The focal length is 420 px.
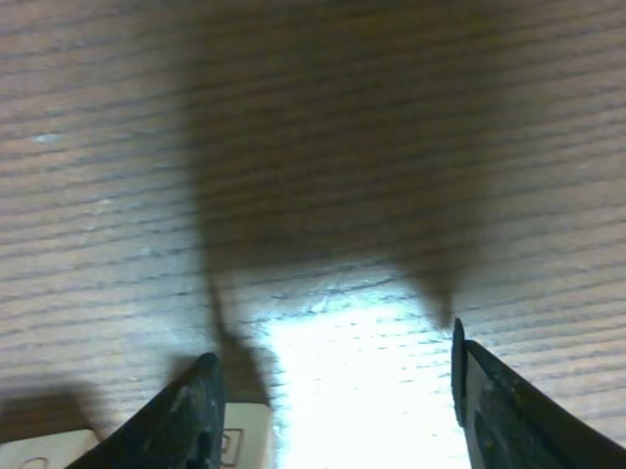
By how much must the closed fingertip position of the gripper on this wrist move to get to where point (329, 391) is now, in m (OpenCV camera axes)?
(0.001, 0.007, 0.017)

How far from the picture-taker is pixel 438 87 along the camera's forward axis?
87mm

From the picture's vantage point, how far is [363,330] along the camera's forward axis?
10.6 centimetres

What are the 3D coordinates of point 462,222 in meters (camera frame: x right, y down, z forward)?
(0.035, -0.003, 0.096)

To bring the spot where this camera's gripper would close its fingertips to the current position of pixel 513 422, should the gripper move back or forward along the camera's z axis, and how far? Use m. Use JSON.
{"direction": "back", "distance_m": 0.028}

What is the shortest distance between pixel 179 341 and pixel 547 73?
0.344ft

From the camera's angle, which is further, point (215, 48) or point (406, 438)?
point (406, 438)

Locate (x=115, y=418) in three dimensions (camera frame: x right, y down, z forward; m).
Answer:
(-0.054, 0.050, 0.117)

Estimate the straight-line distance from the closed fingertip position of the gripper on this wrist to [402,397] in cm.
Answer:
2.9

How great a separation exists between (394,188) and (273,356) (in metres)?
0.05

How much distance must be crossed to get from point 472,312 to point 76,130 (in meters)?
0.10

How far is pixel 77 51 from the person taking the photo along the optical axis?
0.285ft

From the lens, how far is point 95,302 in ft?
0.35

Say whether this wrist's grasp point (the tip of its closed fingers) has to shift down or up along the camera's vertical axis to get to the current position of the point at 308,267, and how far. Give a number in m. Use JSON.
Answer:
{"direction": "up", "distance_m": 0.027}

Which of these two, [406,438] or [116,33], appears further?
[406,438]

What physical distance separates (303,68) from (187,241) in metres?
0.05

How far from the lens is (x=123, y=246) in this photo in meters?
0.10

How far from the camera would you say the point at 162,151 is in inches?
3.66

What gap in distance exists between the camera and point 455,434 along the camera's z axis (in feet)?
0.38

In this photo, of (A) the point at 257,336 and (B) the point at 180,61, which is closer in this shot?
(B) the point at 180,61

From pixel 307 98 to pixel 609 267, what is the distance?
0.270 feet

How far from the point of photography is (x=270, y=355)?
0.11 m

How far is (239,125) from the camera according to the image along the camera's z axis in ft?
0.30

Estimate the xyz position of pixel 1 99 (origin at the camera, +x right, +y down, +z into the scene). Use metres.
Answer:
(-0.065, -0.028, 0.090)
